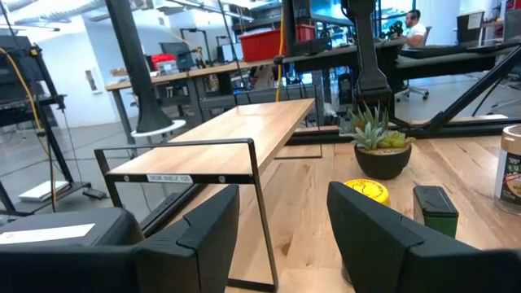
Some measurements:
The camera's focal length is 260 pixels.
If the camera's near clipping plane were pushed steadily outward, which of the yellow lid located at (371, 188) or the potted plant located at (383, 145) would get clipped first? the yellow lid
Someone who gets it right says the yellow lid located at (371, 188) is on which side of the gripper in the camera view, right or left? right
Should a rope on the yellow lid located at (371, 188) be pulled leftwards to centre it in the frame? yes
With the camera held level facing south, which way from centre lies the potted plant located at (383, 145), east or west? west
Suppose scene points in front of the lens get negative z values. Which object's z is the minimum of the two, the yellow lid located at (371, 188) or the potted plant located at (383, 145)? the potted plant
